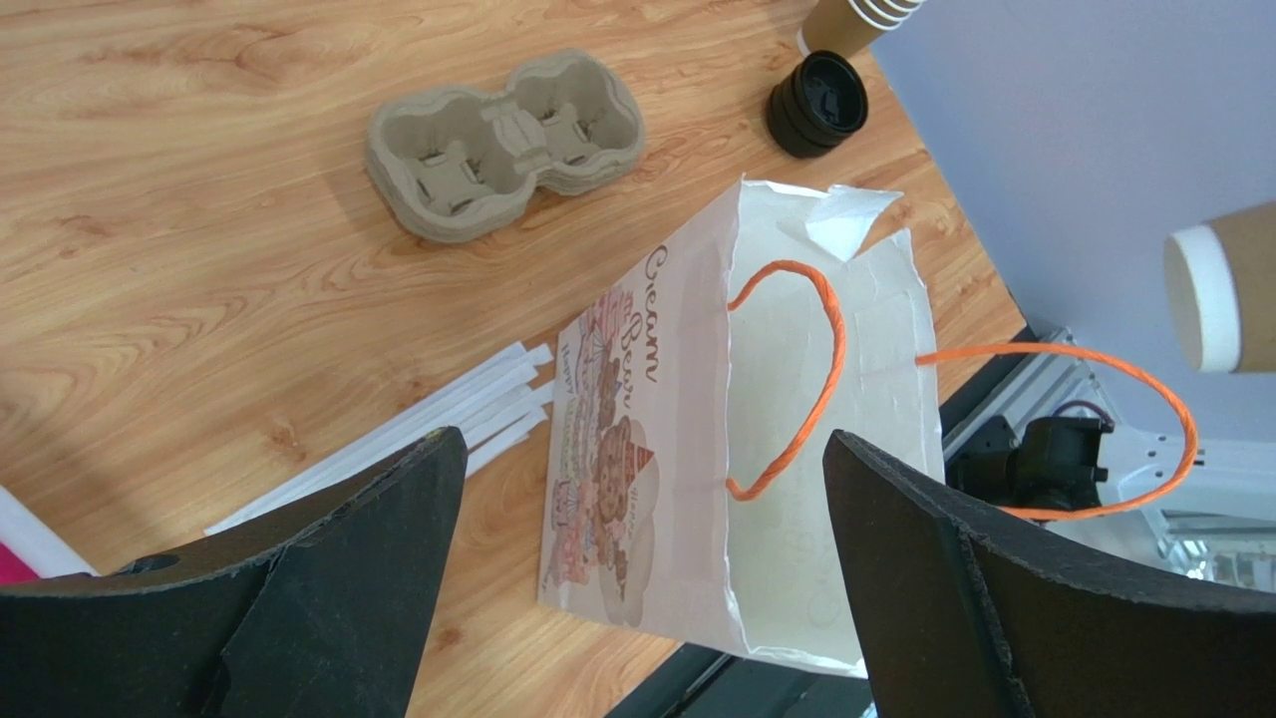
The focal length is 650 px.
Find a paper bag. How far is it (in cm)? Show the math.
Position in the image: (689, 382)
Edge pixels: (732, 652), (765, 183)
Apparent span = √((765 − 732)² + (652 − 183)²) = 470 px
Actual span ≈ 20.8 cm
Depth = focal length × actual span / apparent span = 650 × 20.8 / 470 = 28.8 cm
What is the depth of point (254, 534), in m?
0.09
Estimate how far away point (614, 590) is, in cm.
34.9
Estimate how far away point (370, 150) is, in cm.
43.4
